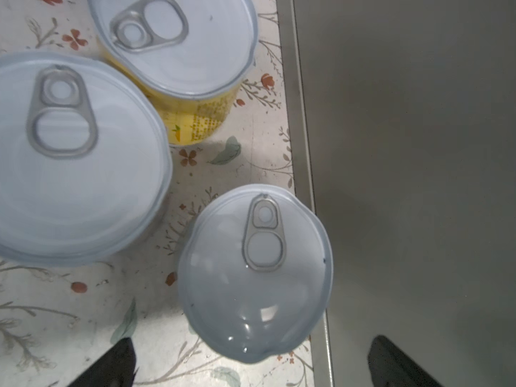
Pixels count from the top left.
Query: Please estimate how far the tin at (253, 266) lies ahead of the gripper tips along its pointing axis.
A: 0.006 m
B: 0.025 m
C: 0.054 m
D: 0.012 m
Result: B: 0.025 m
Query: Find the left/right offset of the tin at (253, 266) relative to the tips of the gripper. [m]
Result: 0.002 m to the right
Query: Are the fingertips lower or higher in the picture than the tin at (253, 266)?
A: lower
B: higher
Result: A: lower
